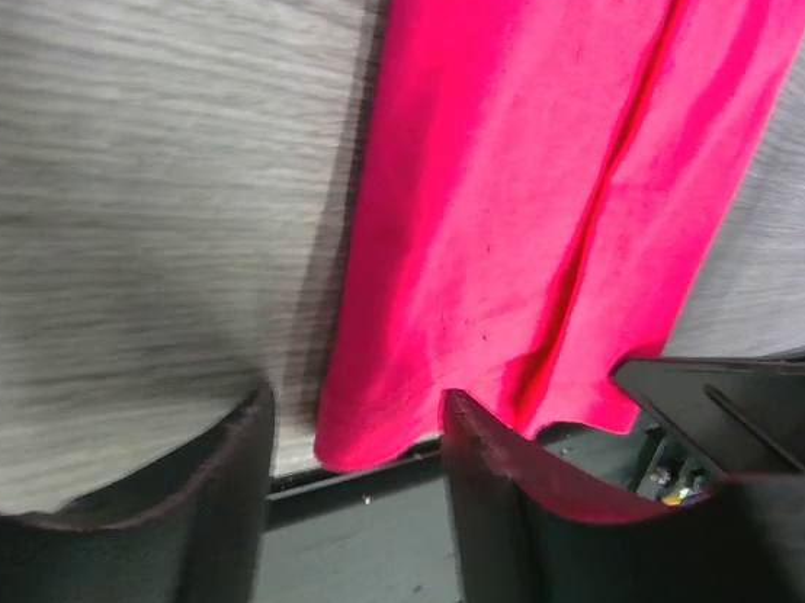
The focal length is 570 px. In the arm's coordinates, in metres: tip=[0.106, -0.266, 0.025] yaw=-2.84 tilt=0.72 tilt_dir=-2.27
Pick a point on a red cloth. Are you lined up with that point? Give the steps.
Red cloth: pixel (565, 130)
Spot straight below the gripper: (355, 397)
Gap right in the picture ≈ 0.076 m
Gap up in the picture ≈ 0.060 m
Picture right, in the arm's axes = (cos(yaw), sin(yaw)) = (cos(-2.84), sin(-2.84)) = (-0.955, -0.297)
Picture up, in the arm's axes = (-sin(yaw), cos(yaw)) = (0.297, -0.955)
Move = gap right × picture right + gap up × picture up = 0.076 × (-0.955, -0.297) + 0.060 × (0.297, -0.955) = (-0.055, -0.080) m
New position = tip + move = (0.106, -0.266) + (-0.055, -0.080) = (0.051, -0.346) m
Length of the move = √((-0.055)² + (-0.080)²) = 0.097 m
Lined up (within 0.02 m)? 0.097 ≥ 0.02, so no
